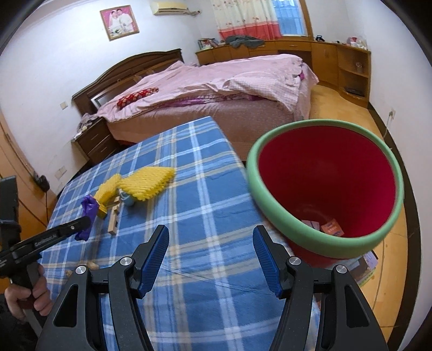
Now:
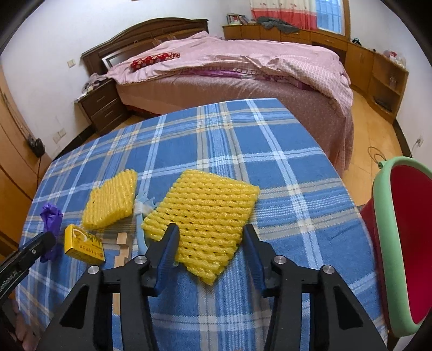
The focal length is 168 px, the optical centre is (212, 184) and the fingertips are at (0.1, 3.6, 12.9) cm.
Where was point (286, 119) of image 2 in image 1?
[209, 128]
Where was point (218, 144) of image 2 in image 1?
[166, 151]
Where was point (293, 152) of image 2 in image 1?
[205, 145]
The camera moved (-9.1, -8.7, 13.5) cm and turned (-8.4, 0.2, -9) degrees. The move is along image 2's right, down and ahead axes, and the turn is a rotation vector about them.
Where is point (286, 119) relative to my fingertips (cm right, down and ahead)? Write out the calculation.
Match in image 1: (209, 128)
Lens distortion: too large to triangulate
Estimated depth ≈ 21.3 cm
Right of the camera ≈ 10.8 cm
Down from the camera ≈ -9.6 cm
From the fingertips = (right, down, depth) − fingertips = (10.8, -9.6, 21.3) − (0.1, 3.6, 12.9) = (10.7, -13.2, 8.4) cm
Between the fingers? no
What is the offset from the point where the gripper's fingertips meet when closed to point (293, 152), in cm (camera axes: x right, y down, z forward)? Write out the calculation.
Match in image 1: (205, 145)
Lens distortion: too large to triangulate
Estimated depth ≈ 17.0 cm
Right of the camera ≈ 9.1 cm
Down from the camera ≈ -3.6 cm
From the fingertips = (right, down, depth) − fingertips = (9.1, -3.6, 17.0) − (0.1, 3.6, 12.9) = (9.0, -7.2, 4.1) cm
Between the fingers? no
